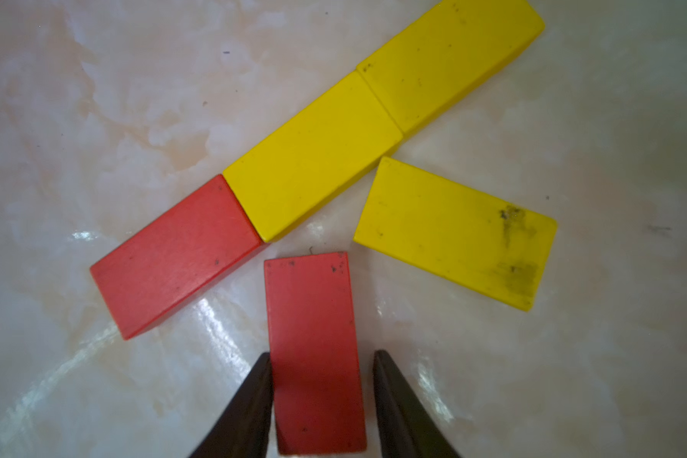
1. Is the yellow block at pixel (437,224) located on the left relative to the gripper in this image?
Nope
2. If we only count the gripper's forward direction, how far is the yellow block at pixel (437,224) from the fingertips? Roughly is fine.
0.02 m
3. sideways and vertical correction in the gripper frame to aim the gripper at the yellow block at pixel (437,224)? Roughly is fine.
Right 0.04 m, then up 0.05 m
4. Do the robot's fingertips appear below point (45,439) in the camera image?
Nope
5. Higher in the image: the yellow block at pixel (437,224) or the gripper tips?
The yellow block at pixel (437,224)
